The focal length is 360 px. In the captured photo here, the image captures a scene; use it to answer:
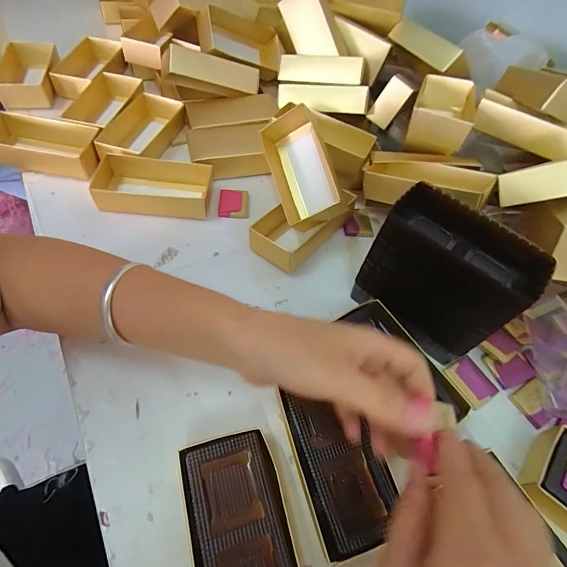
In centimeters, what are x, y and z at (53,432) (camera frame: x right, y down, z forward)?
(-57.8, 37.5, 89.9)

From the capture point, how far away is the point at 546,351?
1.100 ft

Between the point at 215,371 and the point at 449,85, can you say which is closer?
the point at 215,371

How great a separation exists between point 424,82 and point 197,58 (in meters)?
0.27

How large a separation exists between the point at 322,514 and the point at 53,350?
1103 mm

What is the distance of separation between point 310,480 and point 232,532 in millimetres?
60

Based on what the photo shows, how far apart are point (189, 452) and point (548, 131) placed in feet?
1.45

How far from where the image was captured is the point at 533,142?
373 mm

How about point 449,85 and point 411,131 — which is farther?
point 449,85

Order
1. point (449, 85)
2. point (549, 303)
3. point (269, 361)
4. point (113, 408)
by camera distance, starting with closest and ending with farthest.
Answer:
point (269, 361), point (113, 408), point (549, 303), point (449, 85)

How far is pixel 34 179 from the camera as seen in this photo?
0.40 meters

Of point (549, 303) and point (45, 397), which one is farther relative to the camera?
point (45, 397)

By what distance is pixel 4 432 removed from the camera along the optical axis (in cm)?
88.4

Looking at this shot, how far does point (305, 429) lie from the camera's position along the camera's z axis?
0.26 metres

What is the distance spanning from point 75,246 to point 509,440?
378mm

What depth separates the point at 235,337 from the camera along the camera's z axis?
0.20m

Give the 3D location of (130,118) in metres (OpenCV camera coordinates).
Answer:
(-0.202, -0.217, 0.472)

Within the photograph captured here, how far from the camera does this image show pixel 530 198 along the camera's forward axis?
32.7 centimetres

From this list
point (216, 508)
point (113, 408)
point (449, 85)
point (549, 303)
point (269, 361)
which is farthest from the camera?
point (449, 85)

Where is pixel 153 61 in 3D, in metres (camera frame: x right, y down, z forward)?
(-0.182, -0.311, 0.502)

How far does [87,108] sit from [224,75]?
213mm

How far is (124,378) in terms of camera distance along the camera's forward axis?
0.29 meters

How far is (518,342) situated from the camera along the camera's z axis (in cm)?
34.4
